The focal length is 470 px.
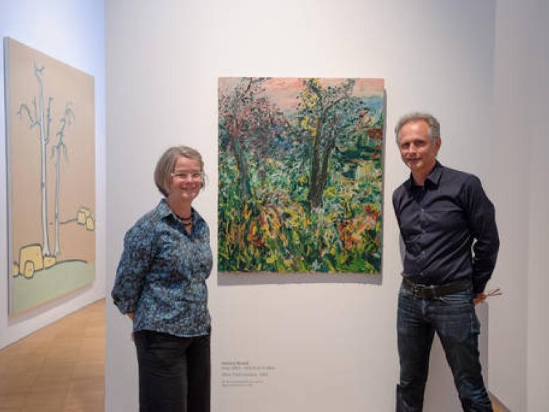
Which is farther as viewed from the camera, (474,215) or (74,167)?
(74,167)

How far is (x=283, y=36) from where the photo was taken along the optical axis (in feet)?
8.72

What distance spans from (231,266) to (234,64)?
1149mm

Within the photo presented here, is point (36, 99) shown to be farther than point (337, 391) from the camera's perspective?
Yes

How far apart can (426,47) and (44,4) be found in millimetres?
4149

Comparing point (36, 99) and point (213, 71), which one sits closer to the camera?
point (213, 71)

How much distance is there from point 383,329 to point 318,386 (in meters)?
0.51

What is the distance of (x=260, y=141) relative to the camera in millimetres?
2640

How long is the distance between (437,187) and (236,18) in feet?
4.75

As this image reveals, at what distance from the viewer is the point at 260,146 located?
2.64m

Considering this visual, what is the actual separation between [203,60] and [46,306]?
3.73m

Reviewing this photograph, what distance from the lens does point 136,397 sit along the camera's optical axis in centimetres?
275

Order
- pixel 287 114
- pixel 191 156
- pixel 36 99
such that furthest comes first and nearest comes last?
pixel 36 99
pixel 287 114
pixel 191 156

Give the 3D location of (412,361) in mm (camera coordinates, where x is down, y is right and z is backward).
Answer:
(779, 692, -2355)

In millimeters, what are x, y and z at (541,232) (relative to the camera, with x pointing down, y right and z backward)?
(158, 1595, -2816)

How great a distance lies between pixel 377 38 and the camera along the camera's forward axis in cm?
267

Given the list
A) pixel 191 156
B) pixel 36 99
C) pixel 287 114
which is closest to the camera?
pixel 191 156

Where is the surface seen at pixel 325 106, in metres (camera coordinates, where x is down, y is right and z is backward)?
(-0.56, 0.29, -2.64)

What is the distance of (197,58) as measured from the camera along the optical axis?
2.65 m

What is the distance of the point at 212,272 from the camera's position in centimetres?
271

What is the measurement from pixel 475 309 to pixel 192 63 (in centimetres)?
218

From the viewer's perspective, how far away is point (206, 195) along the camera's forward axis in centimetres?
267

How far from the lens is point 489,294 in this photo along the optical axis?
8.00 feet
